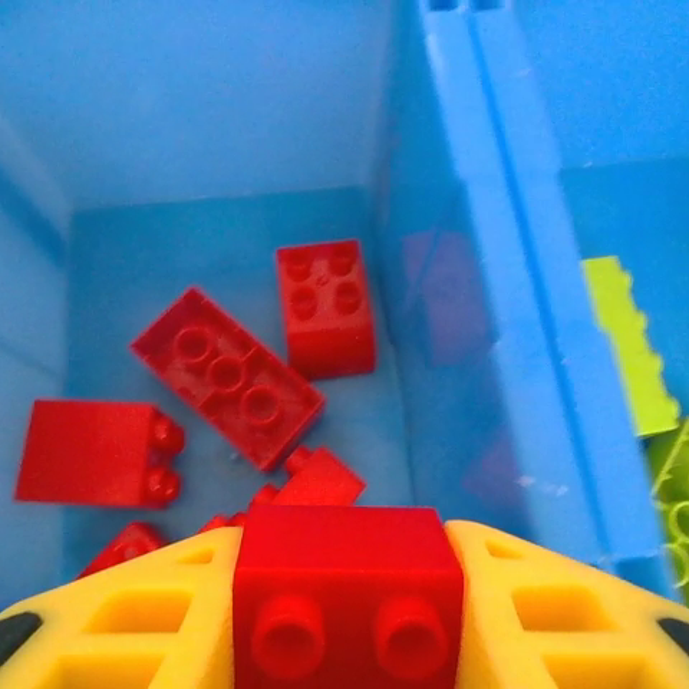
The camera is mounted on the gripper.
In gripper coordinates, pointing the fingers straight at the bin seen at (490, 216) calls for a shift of 29 mm to the right and 46 mm up.
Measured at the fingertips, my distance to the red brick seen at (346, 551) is 23 mm.
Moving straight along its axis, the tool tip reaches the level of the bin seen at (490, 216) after 47 mm.
